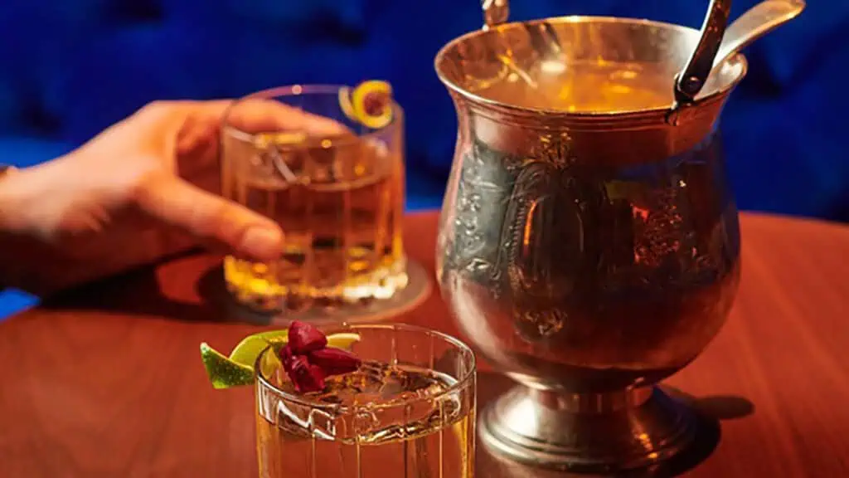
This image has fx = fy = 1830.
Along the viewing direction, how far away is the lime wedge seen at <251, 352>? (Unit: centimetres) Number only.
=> 71.1
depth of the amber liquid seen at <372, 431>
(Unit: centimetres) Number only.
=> 66.4
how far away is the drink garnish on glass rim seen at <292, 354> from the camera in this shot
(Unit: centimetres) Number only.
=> 67.8
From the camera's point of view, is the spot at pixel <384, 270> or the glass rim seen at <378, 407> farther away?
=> spot at pixel <384, 270>
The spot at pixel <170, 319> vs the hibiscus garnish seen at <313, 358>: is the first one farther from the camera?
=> Yes.
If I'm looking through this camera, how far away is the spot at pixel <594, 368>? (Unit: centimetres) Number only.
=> 71.5
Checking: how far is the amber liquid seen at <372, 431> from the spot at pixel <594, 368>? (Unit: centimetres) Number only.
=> 10.1
